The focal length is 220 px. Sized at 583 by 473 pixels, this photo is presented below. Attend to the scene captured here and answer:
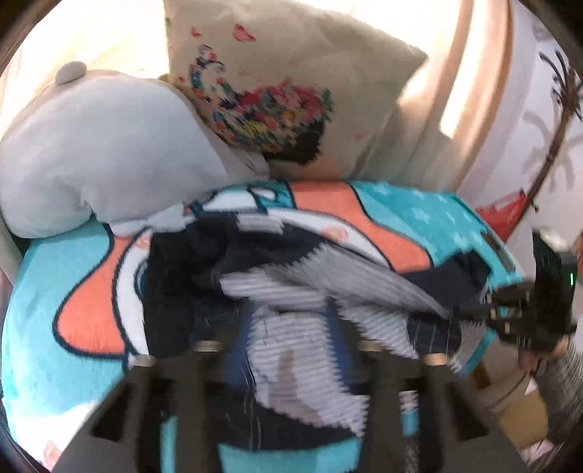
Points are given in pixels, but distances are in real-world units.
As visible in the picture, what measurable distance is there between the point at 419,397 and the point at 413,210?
44.4cm

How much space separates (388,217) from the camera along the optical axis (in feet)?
1.226

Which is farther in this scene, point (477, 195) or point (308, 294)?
point (477, 195)

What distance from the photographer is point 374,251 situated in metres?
0.300

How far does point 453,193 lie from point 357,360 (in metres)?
0.829

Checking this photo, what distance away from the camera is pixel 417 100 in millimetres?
346

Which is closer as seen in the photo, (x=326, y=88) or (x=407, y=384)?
(x=407, y=384)

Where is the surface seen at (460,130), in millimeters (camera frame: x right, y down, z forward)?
(504, -337, 450)

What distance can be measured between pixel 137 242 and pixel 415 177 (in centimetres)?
64.8

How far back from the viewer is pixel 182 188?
252 millimetres

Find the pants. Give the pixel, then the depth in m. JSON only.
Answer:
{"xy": [291, 287], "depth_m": 0.193}

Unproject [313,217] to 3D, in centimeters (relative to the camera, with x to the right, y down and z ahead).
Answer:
(3.4, -3.8, 31.9)

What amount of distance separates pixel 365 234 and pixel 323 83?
0.721 ft

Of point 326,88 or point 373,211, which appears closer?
point 326,88

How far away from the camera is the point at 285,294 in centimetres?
19.0

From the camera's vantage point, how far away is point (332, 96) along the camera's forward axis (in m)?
0.235

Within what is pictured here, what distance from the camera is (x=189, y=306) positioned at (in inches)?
6.94

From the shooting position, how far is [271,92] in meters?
0.219
